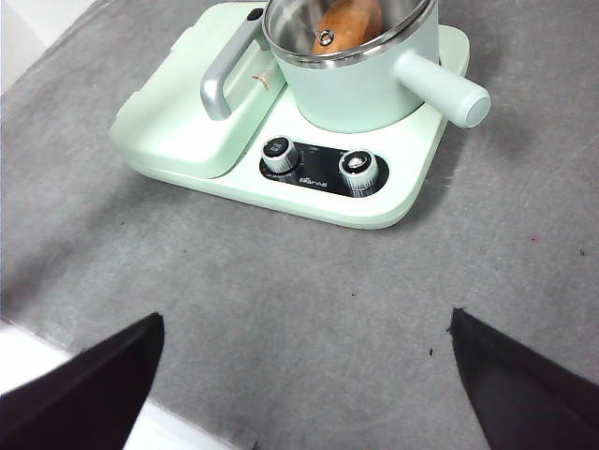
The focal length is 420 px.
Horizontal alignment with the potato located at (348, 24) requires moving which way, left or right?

Right.

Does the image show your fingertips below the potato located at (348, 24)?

Yes.

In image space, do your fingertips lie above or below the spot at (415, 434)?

Above.

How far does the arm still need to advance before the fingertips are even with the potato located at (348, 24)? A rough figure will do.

Around 12 in.

